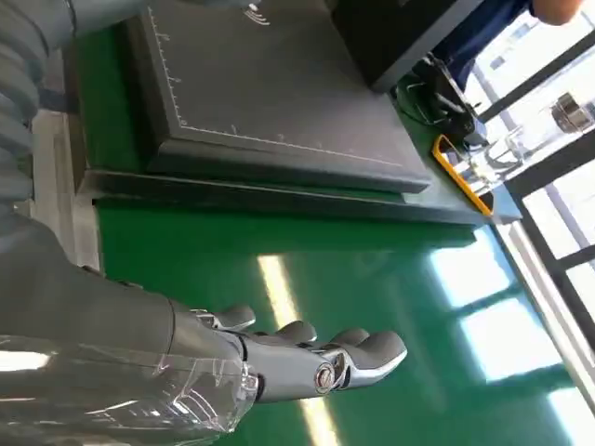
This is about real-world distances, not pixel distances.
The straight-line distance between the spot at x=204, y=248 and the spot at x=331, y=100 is 23.2 centimeters.
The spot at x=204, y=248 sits 39.2 centimeters from the camera.
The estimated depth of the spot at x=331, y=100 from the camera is 47.9 centimeters.
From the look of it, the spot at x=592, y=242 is 285.2 centimeters from the camera.
